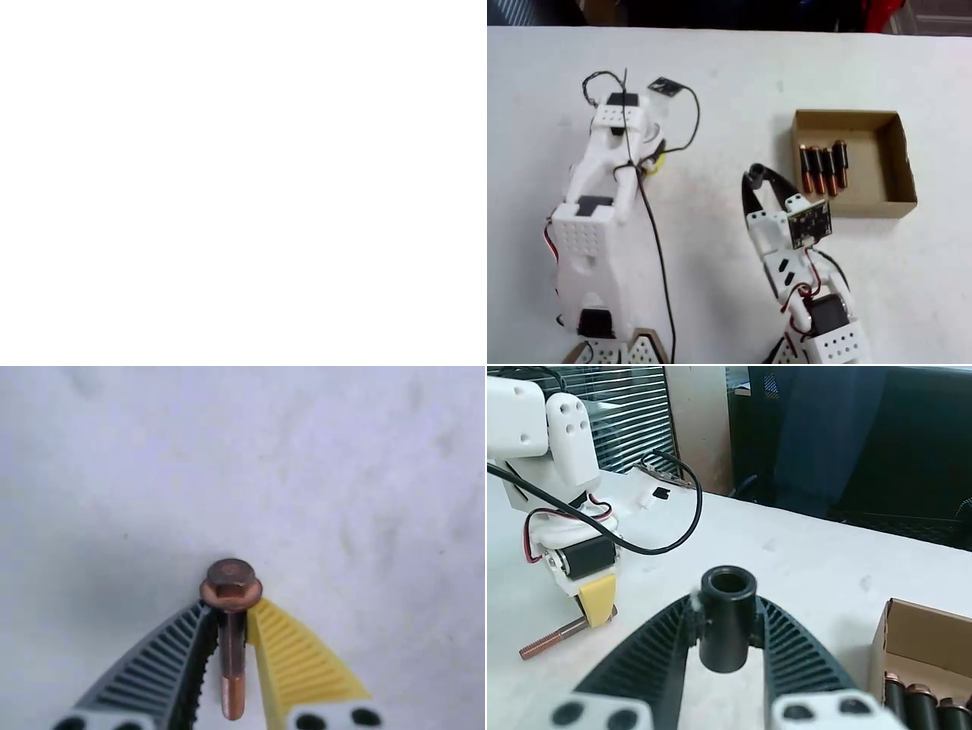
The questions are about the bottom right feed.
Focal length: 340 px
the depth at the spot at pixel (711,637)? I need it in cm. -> 12.4 centimetres
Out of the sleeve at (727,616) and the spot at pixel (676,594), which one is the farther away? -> the spot at pixel (676,594)
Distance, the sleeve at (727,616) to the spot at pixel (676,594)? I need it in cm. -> 21.5 centimetres
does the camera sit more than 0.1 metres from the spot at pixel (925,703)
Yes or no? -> yes
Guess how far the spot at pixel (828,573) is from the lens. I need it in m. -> 0.361 metres
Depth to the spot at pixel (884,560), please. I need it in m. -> 0.386 metres
